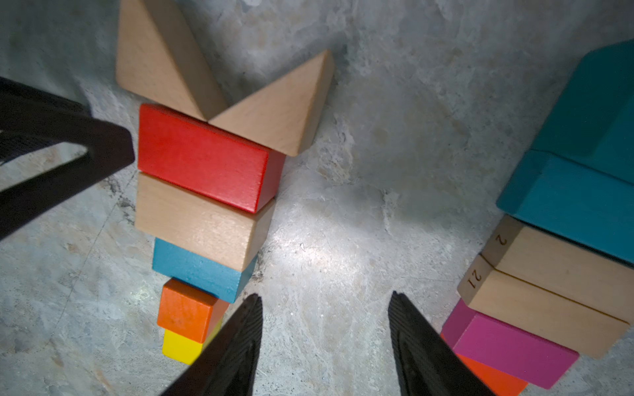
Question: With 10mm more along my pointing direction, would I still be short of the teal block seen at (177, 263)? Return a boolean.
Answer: True

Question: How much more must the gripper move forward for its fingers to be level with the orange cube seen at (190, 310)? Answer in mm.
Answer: 20mm forward.

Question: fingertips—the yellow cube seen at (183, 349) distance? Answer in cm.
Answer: Approximately 9.9cm.

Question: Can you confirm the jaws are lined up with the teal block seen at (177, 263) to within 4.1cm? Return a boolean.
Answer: False

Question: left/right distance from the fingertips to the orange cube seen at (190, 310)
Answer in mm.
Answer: 74mm to the left or so.

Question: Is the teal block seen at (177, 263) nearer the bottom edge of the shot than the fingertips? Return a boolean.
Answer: False.

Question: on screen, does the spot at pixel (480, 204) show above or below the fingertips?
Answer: The spot at pixel (480, 204) appears above the fingertips in the frame.

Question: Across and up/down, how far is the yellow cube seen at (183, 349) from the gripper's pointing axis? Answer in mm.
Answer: The gripper should go 84mm to the left and 49mm down.

